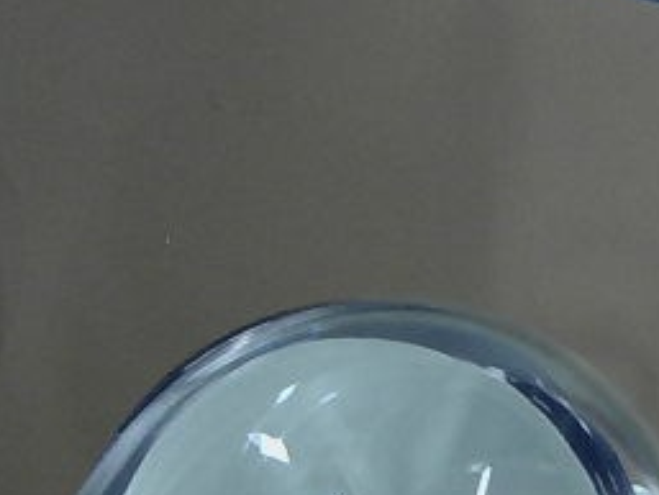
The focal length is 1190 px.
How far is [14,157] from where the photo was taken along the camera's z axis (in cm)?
35.5

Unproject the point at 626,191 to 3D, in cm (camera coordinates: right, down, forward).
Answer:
(8.2, -1.6, 32.4)

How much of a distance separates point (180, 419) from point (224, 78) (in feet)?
0.46

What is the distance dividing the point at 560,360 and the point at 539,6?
0.10 meters

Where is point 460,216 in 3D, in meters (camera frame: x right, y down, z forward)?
(0.036, -0.008, 0.331)

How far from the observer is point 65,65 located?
1.169ft

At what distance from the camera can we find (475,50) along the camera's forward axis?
337 millimetres

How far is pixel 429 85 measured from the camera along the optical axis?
338 mm

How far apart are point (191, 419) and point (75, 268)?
4.88 inches

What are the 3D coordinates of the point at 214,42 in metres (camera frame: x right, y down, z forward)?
(-0.033, -0.059, 0.350)

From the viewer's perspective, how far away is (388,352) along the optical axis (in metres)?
0.23

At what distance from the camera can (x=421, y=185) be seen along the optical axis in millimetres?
334

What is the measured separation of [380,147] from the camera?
33.8 centimetres

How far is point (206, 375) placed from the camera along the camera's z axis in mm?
237

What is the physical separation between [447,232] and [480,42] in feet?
0.18

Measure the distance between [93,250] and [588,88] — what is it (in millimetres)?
146

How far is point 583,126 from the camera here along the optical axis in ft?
1.08
